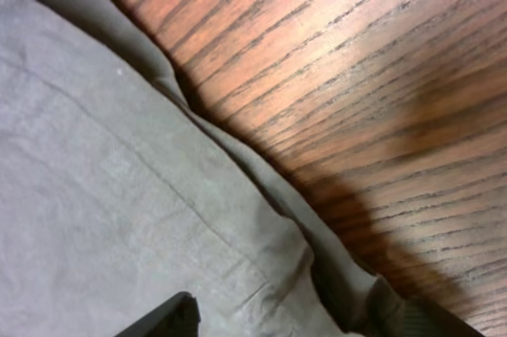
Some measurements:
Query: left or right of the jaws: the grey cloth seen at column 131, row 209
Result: left
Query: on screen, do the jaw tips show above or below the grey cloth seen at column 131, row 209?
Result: below
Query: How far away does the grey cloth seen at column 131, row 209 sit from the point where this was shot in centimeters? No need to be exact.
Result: 17 cm
